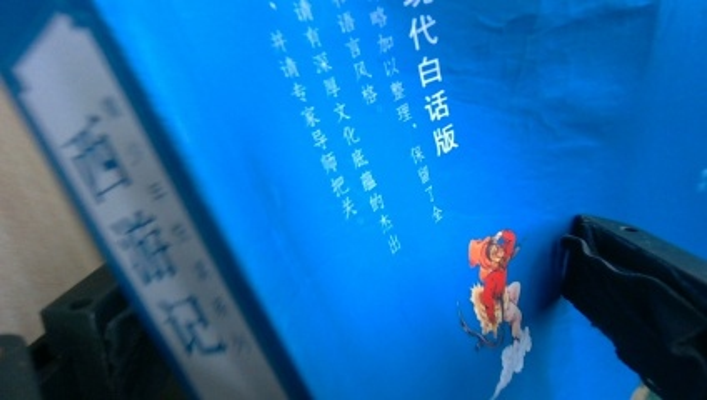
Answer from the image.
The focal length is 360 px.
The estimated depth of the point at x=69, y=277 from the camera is 88 millimeters.
